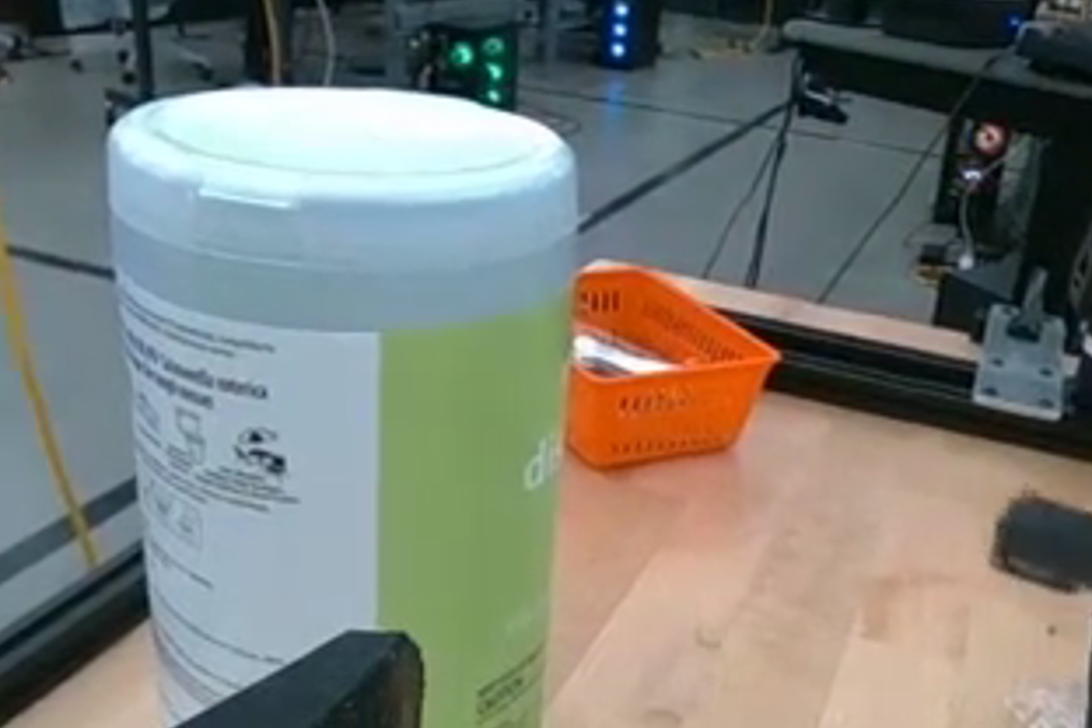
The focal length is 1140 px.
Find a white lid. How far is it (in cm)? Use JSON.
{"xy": [299, 176], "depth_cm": 22.7}
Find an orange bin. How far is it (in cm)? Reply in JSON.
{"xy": [673, 411], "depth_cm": 57.7}
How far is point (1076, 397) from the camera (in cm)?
66.0
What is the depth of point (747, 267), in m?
3.469
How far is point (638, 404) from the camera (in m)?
0.565
